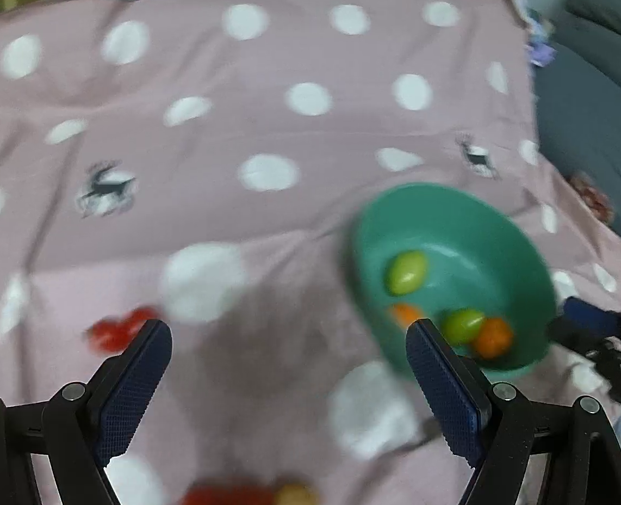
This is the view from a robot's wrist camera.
Question: If I'm looking through this camera, how far away is the spot at (443, 16), in centimeters?
Answer: around 50.7 centimeters

Question: What is the depth value of the spot at (484, 25), in centimeters?
Answer: around 48.9 centimeters

Question: Need depth of the spot at (447, 4) from the camera. Use centimeters.
Answer: around 49.8 centimeters

Question: Distance of the spot at (48, 96) from the lens, in centimeters?
Answer: around 36.8 centimeters

Question: Does the gap between the lens and the spot at (208, 283) exceed 10 centimeters?
Answer: yes

Question: How far away does the spot at (424, 487) sit from the point where this was shot, in centimeters?
Answer: around 17.6 centimeters

Question: Between the spot at (208, 283) and the spot at (424, 487), what's the distance, in centimeters?
Answer: around 23.5 centimeters

Question: Please tell me the depth of the spot at (67, 360) as seen from the camera. Use centimeters.
Answer: around 20.6 centimeters

